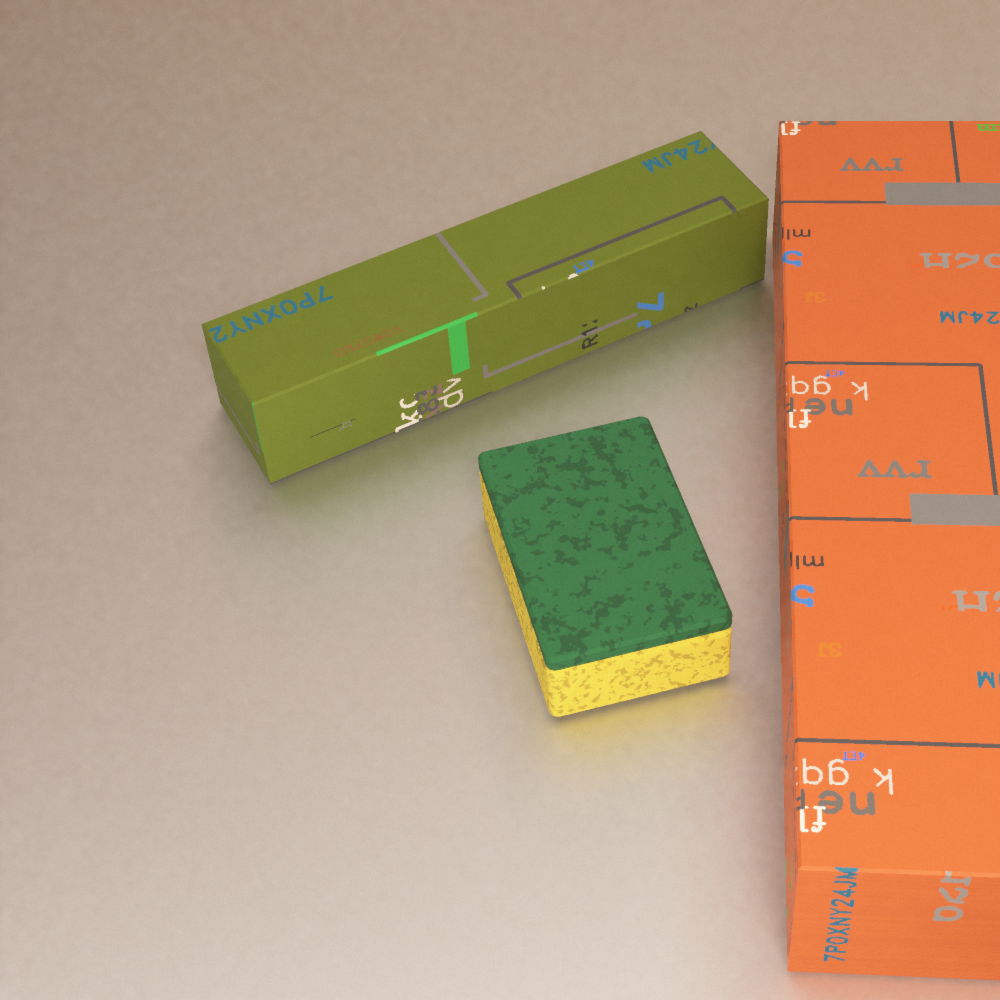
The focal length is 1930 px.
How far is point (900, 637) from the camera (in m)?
0.529
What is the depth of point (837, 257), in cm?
63.3
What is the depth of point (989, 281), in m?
0.621
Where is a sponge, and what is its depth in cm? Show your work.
Pixel: (604, 566)
Opposite edges: (511, 594), (697, 533)
Size in the image = √((697 − 511)² + (594 − 533)²) = 196 px
Actual size ≈ 6.0 cm
Distance from the camera = focal length × actual size / size in the image = 1930 × 6.0 / 196 = 59.1 cm
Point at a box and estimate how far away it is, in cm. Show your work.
Pixel: (486, 304)
Opposite edges: (224, 409), (763, 193)
Size in the image = √((763 − 224)² + (409 − 193)²) = 581 px
Actual size ≈ 20.3 cm
Distance from the camera = focal length × actual size / size in the image = 1930 × 20.3 / 581 = 67.4 cm
